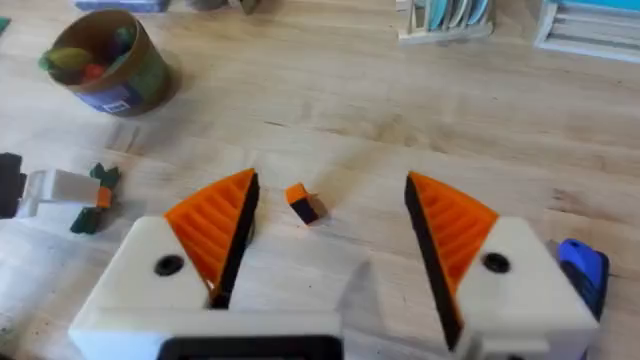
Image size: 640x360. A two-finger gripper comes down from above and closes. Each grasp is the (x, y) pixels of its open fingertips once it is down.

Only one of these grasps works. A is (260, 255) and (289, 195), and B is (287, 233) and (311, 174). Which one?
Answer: B

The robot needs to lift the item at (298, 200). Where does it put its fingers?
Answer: [[284, 211], [318, 194]]

